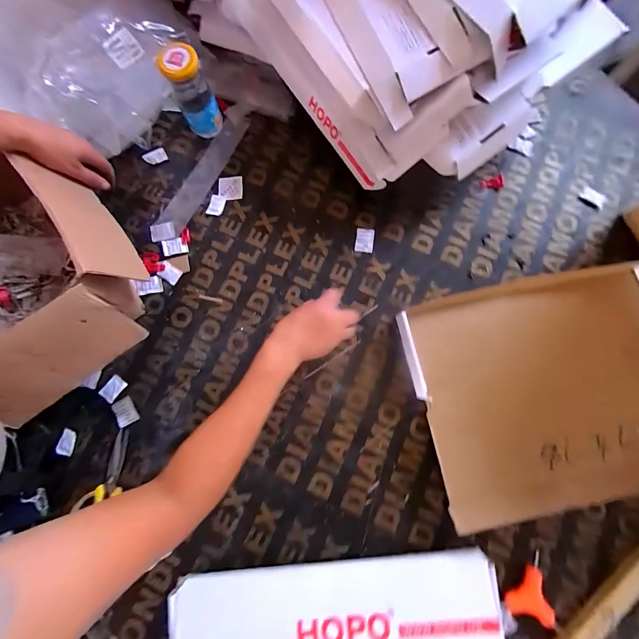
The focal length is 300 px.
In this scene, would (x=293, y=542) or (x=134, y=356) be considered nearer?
(x=293, y=542)

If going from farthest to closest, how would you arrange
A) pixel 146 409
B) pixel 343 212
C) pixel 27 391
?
1. pixel 343 212
2. pixel 146 409
3. pixel 27 391

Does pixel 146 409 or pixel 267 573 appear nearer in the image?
pixel 267 573

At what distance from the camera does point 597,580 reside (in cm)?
42.7

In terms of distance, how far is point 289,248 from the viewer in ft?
1.718

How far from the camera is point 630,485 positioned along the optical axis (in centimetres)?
42.7

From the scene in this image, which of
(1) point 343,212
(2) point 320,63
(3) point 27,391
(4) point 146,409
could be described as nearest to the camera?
(3) point 27,391

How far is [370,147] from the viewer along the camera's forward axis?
471 millimetres

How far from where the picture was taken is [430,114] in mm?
415

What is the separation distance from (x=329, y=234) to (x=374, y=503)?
1.405ft

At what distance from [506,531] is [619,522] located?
0.176 m

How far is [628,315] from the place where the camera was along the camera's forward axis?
47.5 centimetres

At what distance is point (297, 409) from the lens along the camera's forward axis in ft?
1.553

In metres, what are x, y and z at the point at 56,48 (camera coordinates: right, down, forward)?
(-0.394, -0.405, 0.456)

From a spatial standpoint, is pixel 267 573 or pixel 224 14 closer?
pixel 267 573

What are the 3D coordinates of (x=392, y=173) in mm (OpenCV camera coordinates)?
(111, -223, 466)

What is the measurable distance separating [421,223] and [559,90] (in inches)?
15.12

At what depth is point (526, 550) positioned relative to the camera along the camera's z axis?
1.427ft

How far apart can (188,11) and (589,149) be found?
0.773 m

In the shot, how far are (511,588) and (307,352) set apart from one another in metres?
0.428

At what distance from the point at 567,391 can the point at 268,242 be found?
538mm

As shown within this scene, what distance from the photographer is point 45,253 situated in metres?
0.446

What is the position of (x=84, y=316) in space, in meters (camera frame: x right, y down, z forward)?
(-0.292, -0.003, 0.378)
